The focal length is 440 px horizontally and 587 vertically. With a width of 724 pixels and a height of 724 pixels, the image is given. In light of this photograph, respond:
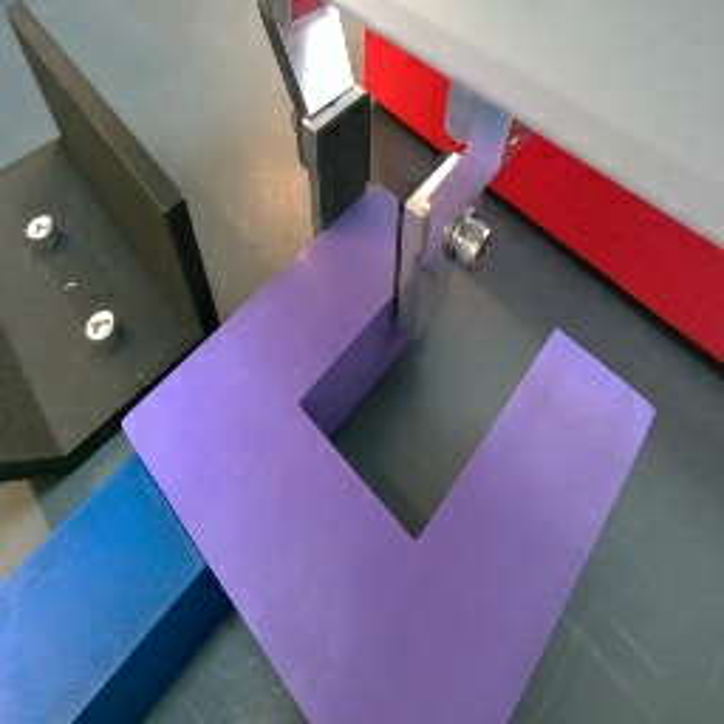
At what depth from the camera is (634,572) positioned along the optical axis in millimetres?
126

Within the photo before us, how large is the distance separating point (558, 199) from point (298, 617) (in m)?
0.148

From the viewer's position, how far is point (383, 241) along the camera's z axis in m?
0.154

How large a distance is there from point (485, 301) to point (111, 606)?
13.9 centimetres

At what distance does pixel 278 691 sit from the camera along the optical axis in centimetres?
11.3

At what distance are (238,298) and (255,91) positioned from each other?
10.6cm

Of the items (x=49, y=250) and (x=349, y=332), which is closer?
(x=349, y=332)

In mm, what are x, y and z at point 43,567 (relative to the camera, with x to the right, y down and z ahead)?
(-68, 34, 96)

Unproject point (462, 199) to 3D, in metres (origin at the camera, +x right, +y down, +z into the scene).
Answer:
(0.030, -0.034, 0.121)

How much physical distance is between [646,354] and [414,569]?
0.114 metres

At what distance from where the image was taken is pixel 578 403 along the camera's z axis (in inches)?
4.95

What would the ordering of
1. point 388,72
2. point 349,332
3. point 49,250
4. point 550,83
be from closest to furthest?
point 550,83, point 349,332, point 49,250, point 388,72

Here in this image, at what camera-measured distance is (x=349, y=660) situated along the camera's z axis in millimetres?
96

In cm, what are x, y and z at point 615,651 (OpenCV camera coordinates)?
(7.0, 5.9, 11.7)

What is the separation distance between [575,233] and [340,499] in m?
0.125

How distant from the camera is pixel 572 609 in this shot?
12.2 centimetres

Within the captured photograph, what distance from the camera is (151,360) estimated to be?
14.9cm

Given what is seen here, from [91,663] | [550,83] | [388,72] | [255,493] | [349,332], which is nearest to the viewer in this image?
[550,83]

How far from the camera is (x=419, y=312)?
5.47 inches

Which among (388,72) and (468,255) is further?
(388,72)

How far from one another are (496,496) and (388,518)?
0.028 meters

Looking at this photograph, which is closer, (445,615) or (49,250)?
(445,615)

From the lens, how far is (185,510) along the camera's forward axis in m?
0.106
